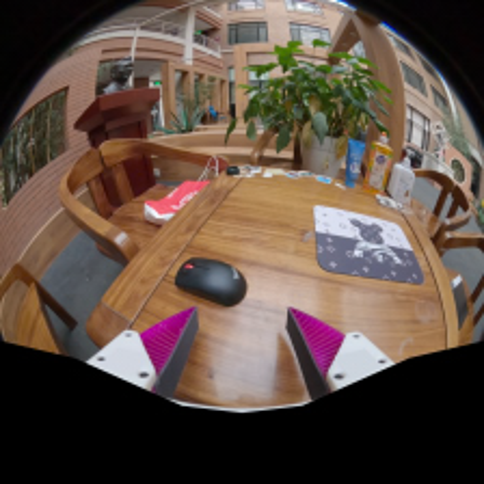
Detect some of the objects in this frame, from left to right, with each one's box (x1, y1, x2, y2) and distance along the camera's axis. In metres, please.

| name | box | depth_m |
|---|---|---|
| wooden chair | [58, 138, 212, 264] | 0.375 |
| dark red wooden podium | [73, 89, 160, 207] | 0.991 |
| red and white bag | [145, 179, 210, 225] | 0.607 |
| black computer mouse | [175, 257, 246, 307] | 0.233 |
| mouse pad | [313, 205, 424, 285] | 0.318 |
| blue tube | [346, 138, 365, 188] | 0.453 |
| yellow bottle | [363, 132, 393, 194] | 0.447 |

